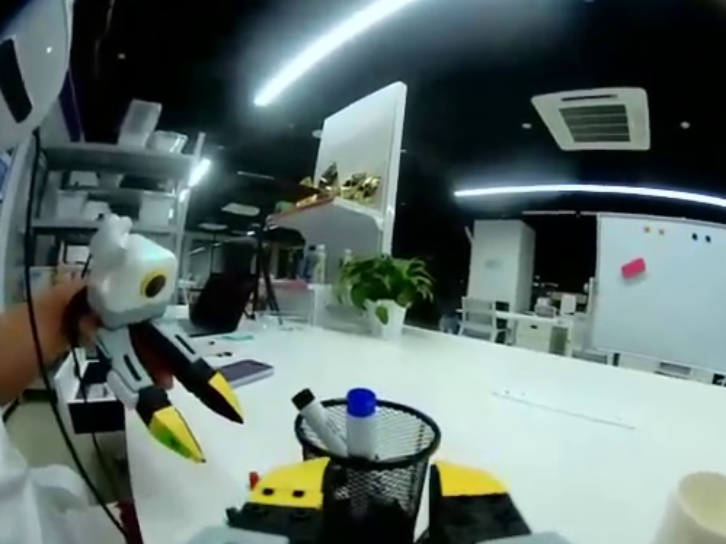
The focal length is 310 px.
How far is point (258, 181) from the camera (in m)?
1.084
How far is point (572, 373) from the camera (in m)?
0.764
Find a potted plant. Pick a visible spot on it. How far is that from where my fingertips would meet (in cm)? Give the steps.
Where the fingertips would meet: at (411, 441), depth ~ 12.8 cm
Potted plant: at (380, 285), depth ~ 106.4 cm
Forward = object depth - fingertip depth = 106.4 - 12.8 = 93.6 cm
Right of the fingertips ~ -3.2 cm
Down from the fingertips ~ -16.2 cm
Distance = sqrt(forward**2 + right**2 + down**2) = sqrt(93.6**2 + (-3.2)**2 + (-16.2)**2) = 95.0 cm
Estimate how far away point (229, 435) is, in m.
0.303
